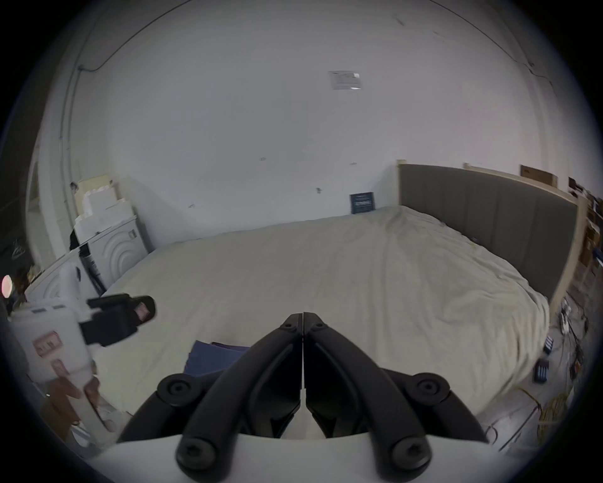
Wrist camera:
Prompt: Which one is more in the foreground, the point at column 369, row 273 or the point at column 217, row 205?
Response: The point at column 369, row 273.

Prompt: the depth at the point at column 349, row 156? I need it in m.
Response: ~1.118m.

Prompt: Depth reading at the point at column 432, row 260? I need it in m.
Response: ~0.505m.

